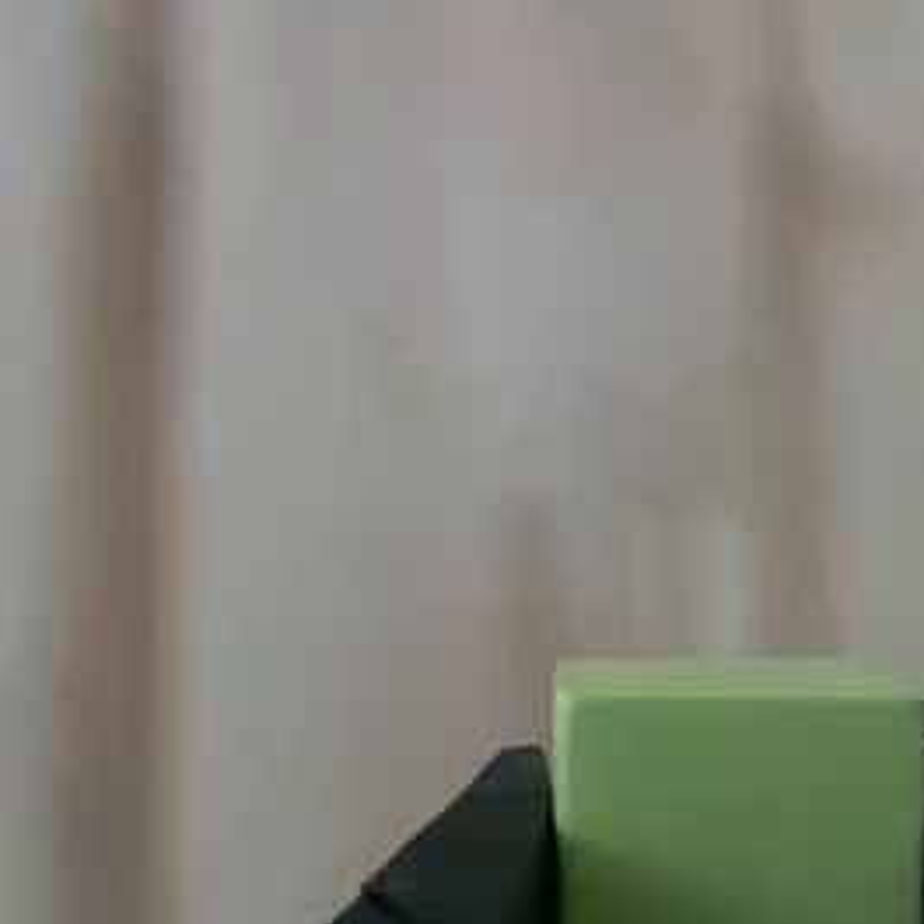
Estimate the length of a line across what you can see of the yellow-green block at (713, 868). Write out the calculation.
Actual size ≈ 2.8 cm
Opposite edges: (561, 868), (922, 868)
Apparent size = 922 - 561 = 361 px
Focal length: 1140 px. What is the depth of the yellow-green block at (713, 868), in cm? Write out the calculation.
Distance = focal length × actual size / apparent size = 1140 × 2.8 / 361 = 8.8 cm
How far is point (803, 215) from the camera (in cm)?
17.6
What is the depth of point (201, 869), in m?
0.163
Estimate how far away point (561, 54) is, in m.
0.175
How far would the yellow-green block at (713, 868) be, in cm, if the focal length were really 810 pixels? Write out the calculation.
Distance = focal length × actual size / apparent size = 810 × 2.8 / 361 = 6.3 cm
